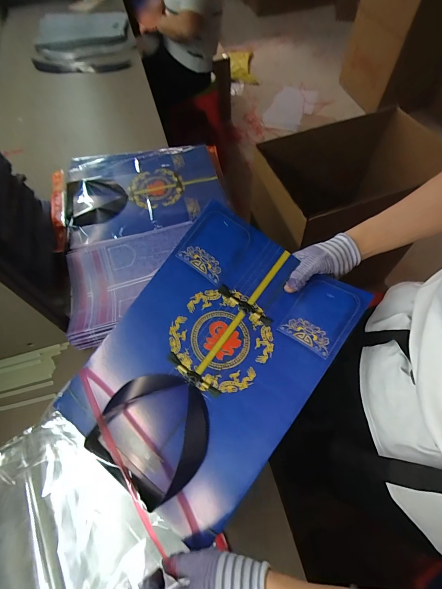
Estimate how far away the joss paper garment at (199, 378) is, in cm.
40.7
